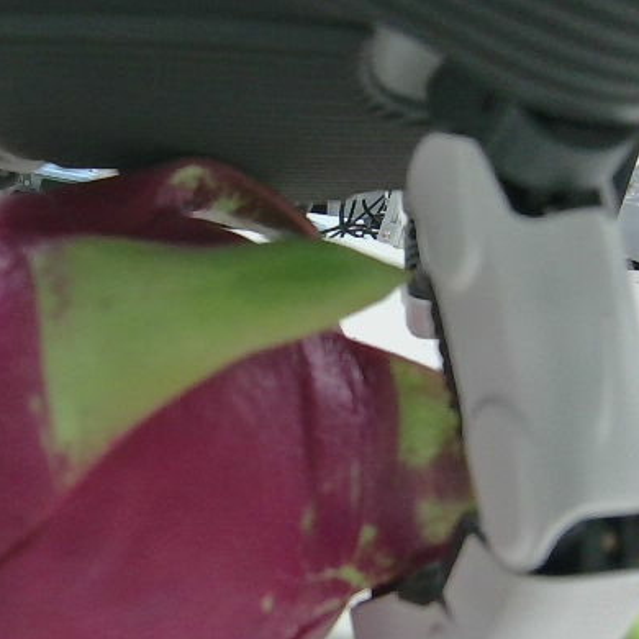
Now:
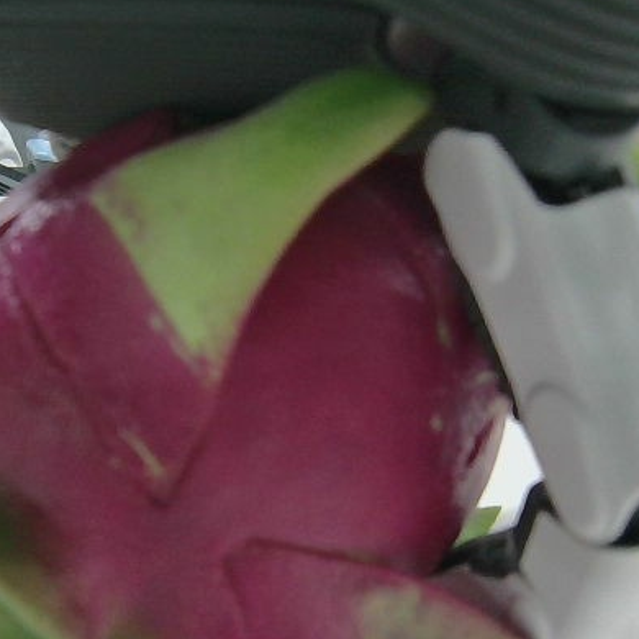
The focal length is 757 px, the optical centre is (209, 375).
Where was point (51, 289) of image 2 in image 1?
moved
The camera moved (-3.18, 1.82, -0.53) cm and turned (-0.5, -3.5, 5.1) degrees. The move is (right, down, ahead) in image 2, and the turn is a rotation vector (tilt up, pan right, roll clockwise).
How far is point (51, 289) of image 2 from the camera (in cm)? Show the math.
Match in image 1: it moved, so can't triangulate
Depth ≈ 8.0 cm
